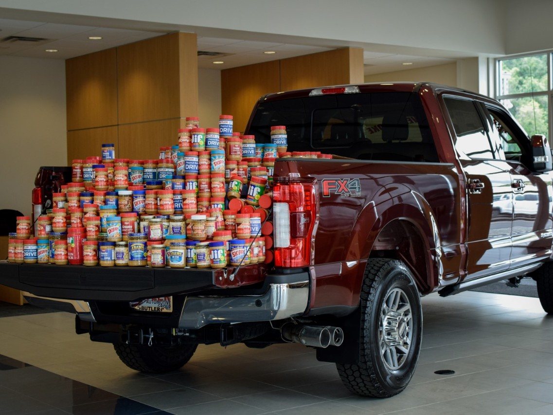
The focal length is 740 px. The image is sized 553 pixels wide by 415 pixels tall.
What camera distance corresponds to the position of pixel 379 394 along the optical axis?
157 inches

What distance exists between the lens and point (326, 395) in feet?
13.5

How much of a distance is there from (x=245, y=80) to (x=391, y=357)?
990 centimetres

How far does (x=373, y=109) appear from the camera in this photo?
4825 millimetres

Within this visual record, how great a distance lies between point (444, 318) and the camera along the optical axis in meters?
6.68

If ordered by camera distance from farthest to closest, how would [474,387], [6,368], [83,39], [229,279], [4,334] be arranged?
[83,39] → [4,334] → [6,368] → [474,387] → [229,279]

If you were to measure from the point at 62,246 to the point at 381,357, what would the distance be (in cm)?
173

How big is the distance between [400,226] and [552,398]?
1246 mm

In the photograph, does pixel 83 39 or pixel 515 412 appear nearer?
pixel 515 412

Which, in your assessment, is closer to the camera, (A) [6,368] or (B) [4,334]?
(A) [6,368]

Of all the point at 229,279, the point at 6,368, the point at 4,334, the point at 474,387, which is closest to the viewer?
the point at 229,279

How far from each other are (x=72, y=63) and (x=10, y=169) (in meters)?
1.98

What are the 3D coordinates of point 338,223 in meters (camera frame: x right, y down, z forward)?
(0.30, 0.08, 3.60)

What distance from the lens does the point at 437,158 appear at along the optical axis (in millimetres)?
4679

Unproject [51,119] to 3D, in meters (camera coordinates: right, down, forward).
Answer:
(-3.70, -1.44, 12.28)

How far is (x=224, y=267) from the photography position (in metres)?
3.30

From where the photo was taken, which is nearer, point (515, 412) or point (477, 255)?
point (515, 412)

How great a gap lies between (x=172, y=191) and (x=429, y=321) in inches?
142

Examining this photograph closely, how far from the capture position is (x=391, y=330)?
4032 mm

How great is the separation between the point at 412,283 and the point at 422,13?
7728 millimetres

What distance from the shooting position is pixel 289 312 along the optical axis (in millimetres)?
3347

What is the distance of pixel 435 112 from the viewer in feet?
15.3

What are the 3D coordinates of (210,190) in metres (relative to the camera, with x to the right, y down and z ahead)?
(-0.33, -0.08, 3.72)
